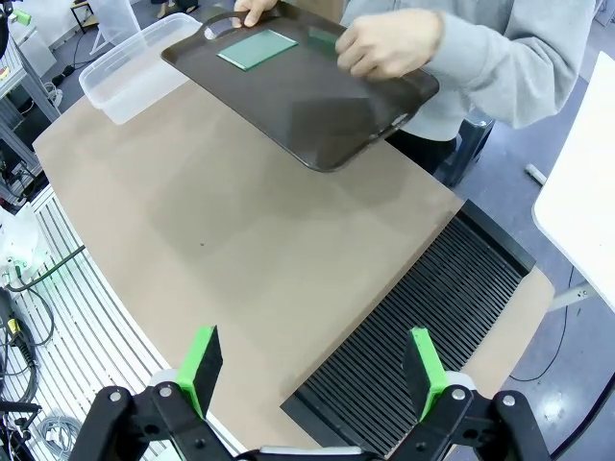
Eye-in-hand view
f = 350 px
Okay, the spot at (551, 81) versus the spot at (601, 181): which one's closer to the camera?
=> spot at (551, 81)
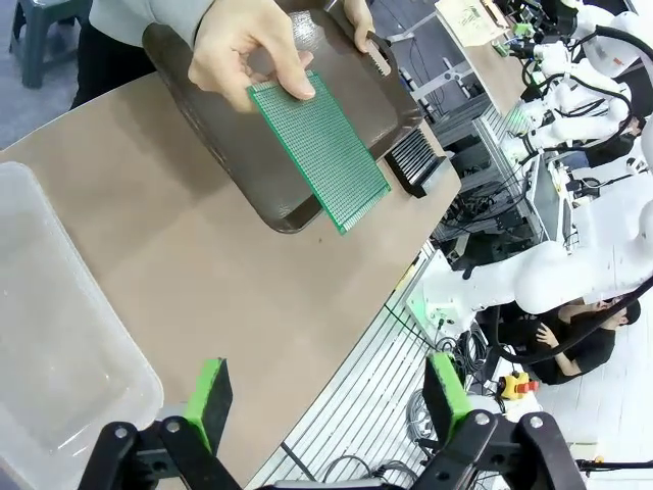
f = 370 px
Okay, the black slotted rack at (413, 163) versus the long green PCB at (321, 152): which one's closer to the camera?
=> long green PCB
